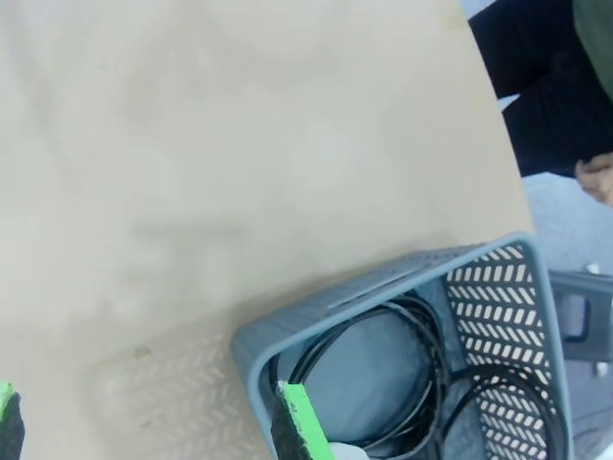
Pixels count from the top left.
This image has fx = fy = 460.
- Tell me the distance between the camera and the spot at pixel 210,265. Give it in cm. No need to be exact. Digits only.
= 34
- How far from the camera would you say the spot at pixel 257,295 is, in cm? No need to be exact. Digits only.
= 35
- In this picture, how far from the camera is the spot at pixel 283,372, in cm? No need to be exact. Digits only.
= 36
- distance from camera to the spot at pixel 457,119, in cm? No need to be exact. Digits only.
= 40
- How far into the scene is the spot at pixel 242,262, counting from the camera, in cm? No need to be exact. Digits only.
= 35
